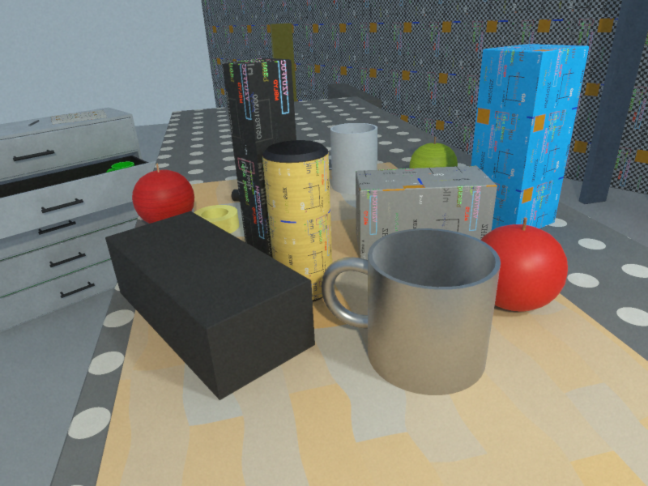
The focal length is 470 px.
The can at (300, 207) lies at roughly 368 millimetres from the camera.
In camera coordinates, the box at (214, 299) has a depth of 314 millimetres.
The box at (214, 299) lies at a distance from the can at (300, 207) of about 101 millimetres.
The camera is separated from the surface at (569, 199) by 2468 millimetres.
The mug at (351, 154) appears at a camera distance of 626 millimetres.
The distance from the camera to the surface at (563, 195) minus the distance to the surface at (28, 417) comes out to 1271 millimetres.
